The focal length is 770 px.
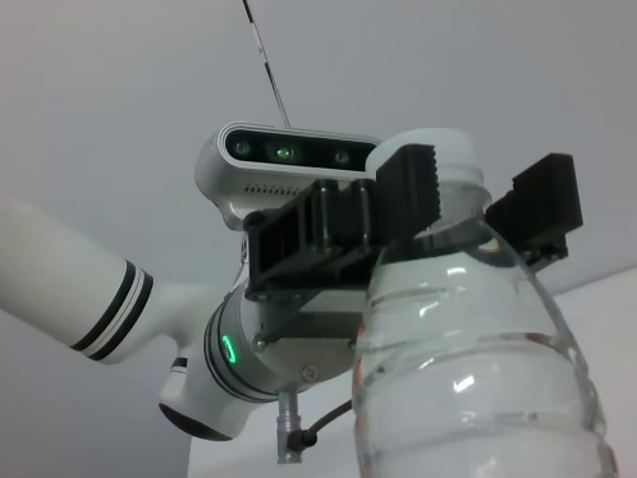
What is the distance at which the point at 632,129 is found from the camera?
0.810 m

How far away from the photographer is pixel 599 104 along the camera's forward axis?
802 millimetres

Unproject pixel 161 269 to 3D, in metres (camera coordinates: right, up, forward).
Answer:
(-0.158, -0.030, 0.785)

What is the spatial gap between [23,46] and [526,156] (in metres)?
0.508

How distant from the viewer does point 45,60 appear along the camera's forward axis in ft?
2.425

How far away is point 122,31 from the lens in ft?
2.440

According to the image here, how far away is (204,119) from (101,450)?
14.04 inches

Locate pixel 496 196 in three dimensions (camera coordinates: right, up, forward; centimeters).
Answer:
(18.8, 4.5, 81.5)

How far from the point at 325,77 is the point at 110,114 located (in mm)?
213

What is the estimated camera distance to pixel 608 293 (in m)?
0.788

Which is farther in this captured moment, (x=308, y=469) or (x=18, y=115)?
(x=18, y=115)

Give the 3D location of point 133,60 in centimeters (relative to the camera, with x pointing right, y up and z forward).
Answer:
(-17.8, 17.2, 74.9)

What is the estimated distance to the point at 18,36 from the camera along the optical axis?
2.404ft

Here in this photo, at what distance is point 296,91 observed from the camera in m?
0.773

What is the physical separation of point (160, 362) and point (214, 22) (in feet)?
1.132

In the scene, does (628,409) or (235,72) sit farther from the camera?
(235,72)

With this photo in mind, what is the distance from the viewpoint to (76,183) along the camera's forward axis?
761 millimetres

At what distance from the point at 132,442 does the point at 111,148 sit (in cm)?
30.4

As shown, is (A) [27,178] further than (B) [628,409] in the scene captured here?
Yes

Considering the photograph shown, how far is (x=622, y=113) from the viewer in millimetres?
806

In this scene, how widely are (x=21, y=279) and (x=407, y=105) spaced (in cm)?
45.8
